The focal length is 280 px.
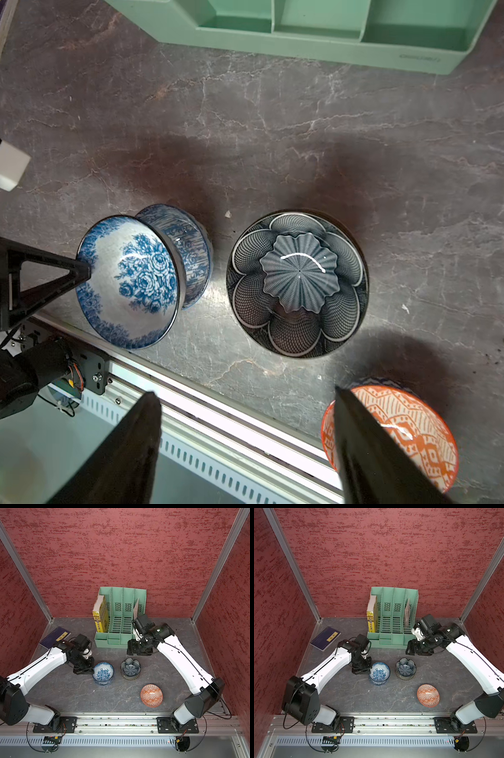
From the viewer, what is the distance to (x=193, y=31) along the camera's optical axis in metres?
0.290

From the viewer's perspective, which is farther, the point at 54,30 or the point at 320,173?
the point at 54,30

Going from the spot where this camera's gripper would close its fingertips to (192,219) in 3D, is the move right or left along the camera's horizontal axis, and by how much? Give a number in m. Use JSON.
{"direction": "left", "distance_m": 0.064}

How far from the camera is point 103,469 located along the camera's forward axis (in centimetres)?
6.3

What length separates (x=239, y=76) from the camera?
1.043 feet

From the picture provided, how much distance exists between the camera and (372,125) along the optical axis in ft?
0.937

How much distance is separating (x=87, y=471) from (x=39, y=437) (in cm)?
69.4

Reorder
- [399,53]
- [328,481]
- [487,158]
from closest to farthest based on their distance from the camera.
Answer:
[399,53]
[487,158]
[328,481]

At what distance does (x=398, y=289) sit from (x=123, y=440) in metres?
0.298

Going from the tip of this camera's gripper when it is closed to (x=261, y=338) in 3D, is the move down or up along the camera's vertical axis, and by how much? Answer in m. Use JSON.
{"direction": "down", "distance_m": 0.021}

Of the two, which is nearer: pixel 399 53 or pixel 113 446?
pixel 113 446

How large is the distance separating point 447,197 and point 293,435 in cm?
31.8

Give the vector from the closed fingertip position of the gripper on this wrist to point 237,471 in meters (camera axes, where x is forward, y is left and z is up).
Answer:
(0.312, 0.019, -0.242)

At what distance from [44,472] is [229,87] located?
0.757 meters

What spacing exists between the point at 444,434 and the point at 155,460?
0.284 meters

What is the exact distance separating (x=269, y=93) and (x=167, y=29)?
0.126 m

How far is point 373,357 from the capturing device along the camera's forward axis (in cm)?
32.5

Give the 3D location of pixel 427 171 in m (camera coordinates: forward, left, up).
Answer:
(0.278, -0.169, 0.073)

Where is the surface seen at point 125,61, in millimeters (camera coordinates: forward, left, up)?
(359, 166, 232)

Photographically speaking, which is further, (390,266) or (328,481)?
(328,481)

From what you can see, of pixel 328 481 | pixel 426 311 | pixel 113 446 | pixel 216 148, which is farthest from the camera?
pixel 328 481

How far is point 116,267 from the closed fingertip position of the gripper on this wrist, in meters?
0.242

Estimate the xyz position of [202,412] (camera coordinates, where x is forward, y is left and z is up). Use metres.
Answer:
(0.413, 0.073, -0.217)

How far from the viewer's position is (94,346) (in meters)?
0.463

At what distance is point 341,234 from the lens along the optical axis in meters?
0.211

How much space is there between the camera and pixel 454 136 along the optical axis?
26.7 centimetres

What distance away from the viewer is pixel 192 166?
355mm
